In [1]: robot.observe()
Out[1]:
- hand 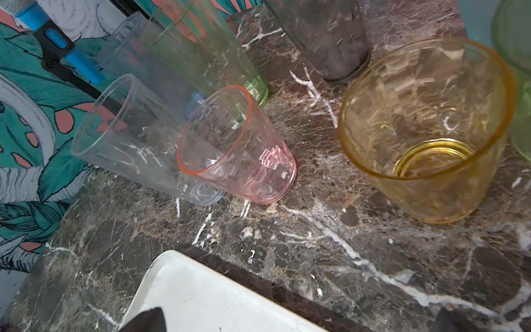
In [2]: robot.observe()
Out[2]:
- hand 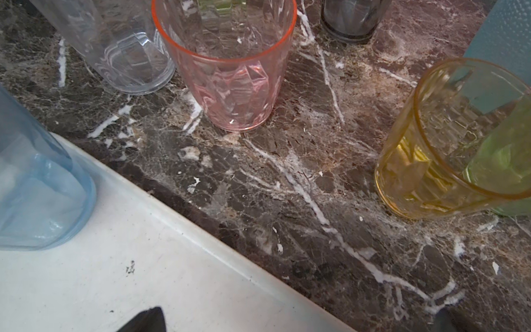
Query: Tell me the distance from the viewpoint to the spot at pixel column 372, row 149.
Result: Roughly 9.3 inches
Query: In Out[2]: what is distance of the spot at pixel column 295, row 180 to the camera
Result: Roughly 8.8 inches
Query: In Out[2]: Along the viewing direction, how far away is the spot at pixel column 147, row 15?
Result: Roughly 7.9 inches
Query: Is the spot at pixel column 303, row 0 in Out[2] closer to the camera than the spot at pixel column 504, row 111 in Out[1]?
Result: Nope
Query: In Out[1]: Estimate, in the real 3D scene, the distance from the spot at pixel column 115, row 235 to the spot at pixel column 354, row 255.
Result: Roughly 14.9 inches
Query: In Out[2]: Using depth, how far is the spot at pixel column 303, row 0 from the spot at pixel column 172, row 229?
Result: Roughly 10.1 inches
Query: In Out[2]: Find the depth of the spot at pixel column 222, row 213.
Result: Roughly 8.4 inches
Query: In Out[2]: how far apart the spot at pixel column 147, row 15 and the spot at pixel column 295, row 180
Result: Roughly 6.0 inches
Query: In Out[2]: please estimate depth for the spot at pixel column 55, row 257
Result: Roughly 7.9 inches
